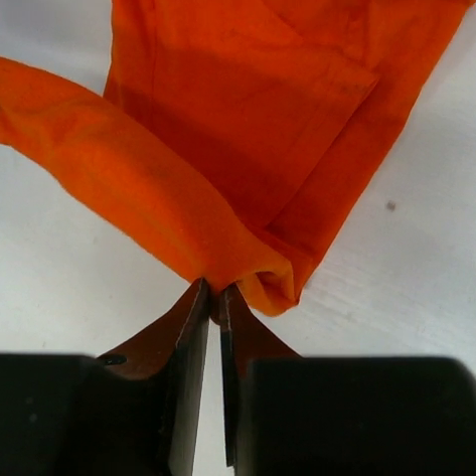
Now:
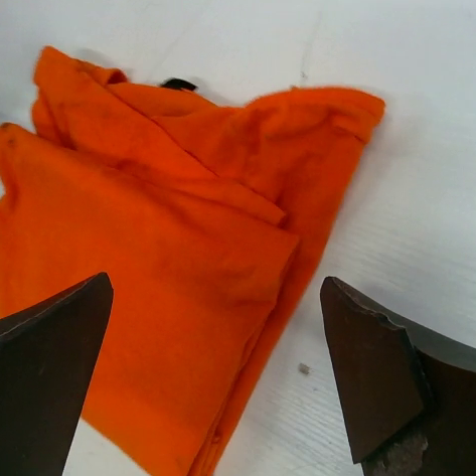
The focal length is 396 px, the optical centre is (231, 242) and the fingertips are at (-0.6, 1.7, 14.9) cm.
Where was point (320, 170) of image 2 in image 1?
[422, 34]
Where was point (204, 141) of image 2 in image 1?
[303, 6]
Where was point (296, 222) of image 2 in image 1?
[389, 86]
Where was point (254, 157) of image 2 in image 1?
[354, 23]
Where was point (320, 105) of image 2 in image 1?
out of view
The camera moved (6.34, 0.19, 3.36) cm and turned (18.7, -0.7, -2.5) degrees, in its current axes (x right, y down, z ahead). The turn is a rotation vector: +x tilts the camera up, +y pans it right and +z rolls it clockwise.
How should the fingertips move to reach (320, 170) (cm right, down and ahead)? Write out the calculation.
Same point in image 1: (422, 34)
Lens distortion: small
Without the rotation = (422, 34) rotated by (-18.7, 0.7, 2.5) degrees = (414, 186)
Parallax in x = 414 − 320 = 94 px
Pixels from centre = 414 − 231 = 183 px
Depth = (focal length × move right − pixels from centre × move ahead) / parallax = (396 × 6.34 − 183 × 3.36) / 94 = (2510.64 − 614.88) / 94 = 1895.76 / 94 = 20.2 cm
Right of the camera = (x − centre x) × depth / focal length = (320 − 231) × 20.2 / 396 = 4.5 cm
Down from the camera = (y − centre y) × depth / focal length = (170 − 242) × 20.2 / 396 = -3.7 cm
From the fingertips = (right, down, depth) − fingertips = (4.5, -3.7, 20.2) − (-0.6, 1.7, 14.9) = (5.1, -5.4, 5.3) cm
Between the fingers? no
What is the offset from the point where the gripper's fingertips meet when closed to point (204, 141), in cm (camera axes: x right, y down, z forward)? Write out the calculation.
Same point in image 1: (303, 6)
Lens distortion: small
Without the rotation = (303, 6) rotated by (-18.7, 0.7, 2.5) degrees = (305, 160)
Parallax in x = 305 − 204 = 101 px
Pixels from centre = 305 − 231 = 74 px
Depth = (focal length × move right − pixels from centre × move ahead) / parallax = (396 × 6.34 − 74 × 3.36) / 101 = (2510.64 − 248.64) / 101 = 2262 / 101 = 22.4 cm
Right of the camera = (x − centre x) × depth / focal length = (204 − 231) × 22.4 / 396 = -1.5 cm
Down from the camera = (y − centre y) × depth / focal length = (141 − 242) × 22.4 / 396 = -5.7 cm
From the fingertips = (right, down, depth) − fingertips = (-1.5, -5.7, 22.4) − (-0.6, 1.7, 14.9) = (-0.9, -7.4, 7.5) cm
Between the fingers? no
